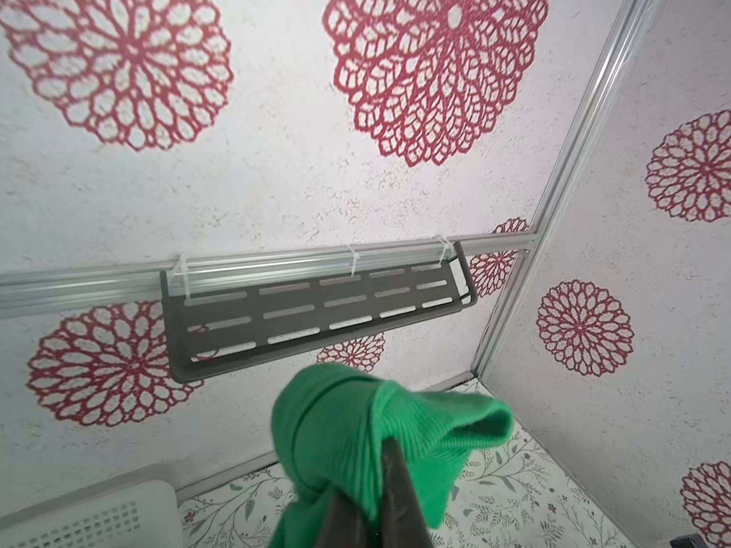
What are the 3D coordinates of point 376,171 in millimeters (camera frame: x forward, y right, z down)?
(500, 17, -146)

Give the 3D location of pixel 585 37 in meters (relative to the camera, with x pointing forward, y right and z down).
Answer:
(0.575, 0.397, -0.398)

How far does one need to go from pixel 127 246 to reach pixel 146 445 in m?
0.332

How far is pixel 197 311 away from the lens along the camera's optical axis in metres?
0.420

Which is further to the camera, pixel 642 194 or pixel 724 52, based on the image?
pixel 642 194

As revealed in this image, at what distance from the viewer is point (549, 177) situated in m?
0.730

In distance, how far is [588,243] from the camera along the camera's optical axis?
0.707m

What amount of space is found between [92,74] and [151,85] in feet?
0.145

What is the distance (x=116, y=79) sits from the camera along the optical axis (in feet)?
1.032

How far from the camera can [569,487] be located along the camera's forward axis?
0.720 meters

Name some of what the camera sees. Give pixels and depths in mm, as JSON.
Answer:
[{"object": "white basket", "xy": [60, 524], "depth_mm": 461}, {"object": "dark slotted shelf", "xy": [321, 314], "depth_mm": 491}]

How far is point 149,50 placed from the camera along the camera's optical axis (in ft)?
1.036

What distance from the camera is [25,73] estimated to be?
286 mm

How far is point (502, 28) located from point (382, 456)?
59.4 centimetres

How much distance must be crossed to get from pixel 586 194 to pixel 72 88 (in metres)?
0.840

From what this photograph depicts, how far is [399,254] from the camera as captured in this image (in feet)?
1.883

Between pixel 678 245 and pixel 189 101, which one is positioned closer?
pixel 189 101

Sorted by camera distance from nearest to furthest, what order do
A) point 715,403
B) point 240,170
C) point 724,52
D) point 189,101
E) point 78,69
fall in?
point 78,69
point 189,101
point 240,170
point 724,52
point 715,403
